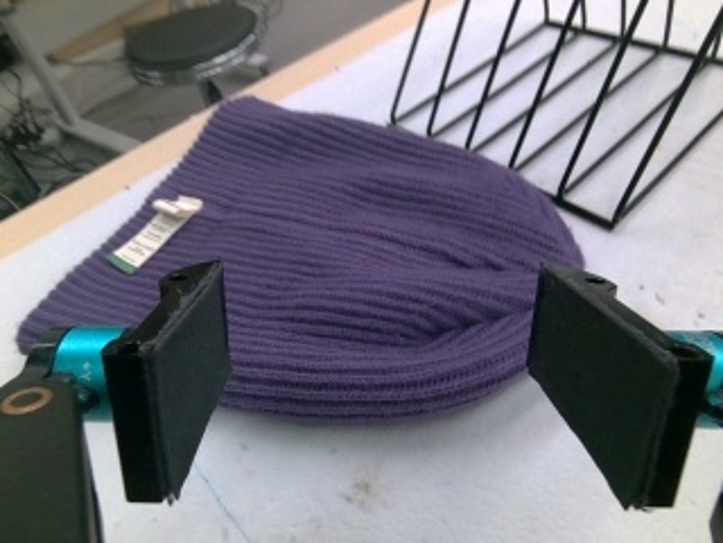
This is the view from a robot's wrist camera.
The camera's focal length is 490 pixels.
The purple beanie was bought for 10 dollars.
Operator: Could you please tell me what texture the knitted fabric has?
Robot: Ribbed, with parallel ridges
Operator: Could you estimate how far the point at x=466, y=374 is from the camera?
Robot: 19.0 cm
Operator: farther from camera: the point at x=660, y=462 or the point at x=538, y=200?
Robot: the point at x=538, y=200
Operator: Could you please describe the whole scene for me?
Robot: A purple ribbed beanie with a small white label lies on a white, slightly marked work surface, with black gripper jaws on either side of it. A black wire rack stands at the upper right. Beyond the surface's wooden edge, a round dark stool and some cables can be seen on the floor.
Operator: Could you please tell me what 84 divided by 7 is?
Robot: 84 divided by 7 is 12.
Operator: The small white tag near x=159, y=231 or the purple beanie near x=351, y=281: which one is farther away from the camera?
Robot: the small white tag
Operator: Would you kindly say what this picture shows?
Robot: A purple knitted beanie lies on a white surface between the two black jaws of a gripper, with a black wire rack behind it.
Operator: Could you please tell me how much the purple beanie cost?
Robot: The purple beanie cost 10 dollars.
